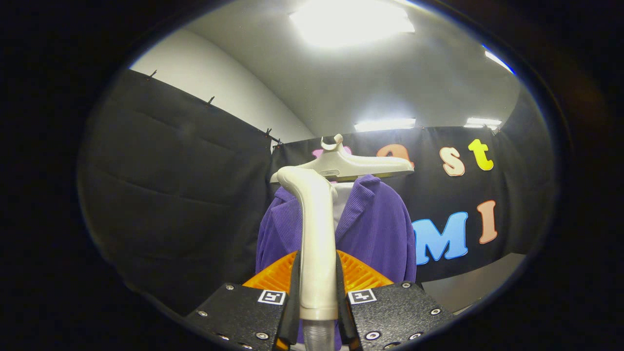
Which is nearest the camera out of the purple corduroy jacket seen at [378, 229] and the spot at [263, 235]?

The purple corduroy jacket seen at [378, 229].

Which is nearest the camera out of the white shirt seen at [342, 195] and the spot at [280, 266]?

The spot at [280, 266].

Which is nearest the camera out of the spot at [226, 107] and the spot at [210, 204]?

The spot at [210, 204].

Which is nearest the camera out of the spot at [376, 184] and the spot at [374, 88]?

The spot at [376, 184].

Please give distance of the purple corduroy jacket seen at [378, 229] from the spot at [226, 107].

70.7 inches.

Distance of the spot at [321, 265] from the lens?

3.9 inches.

